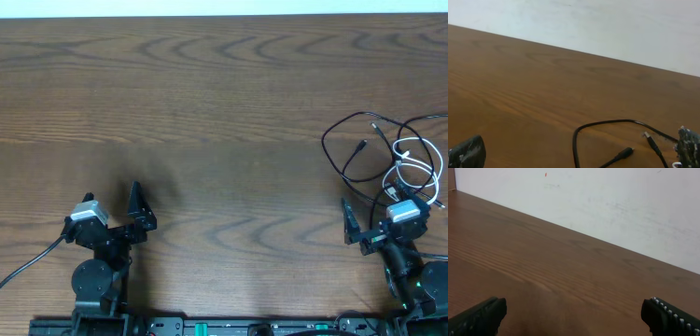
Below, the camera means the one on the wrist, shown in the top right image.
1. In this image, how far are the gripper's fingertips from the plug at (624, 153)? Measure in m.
0.233
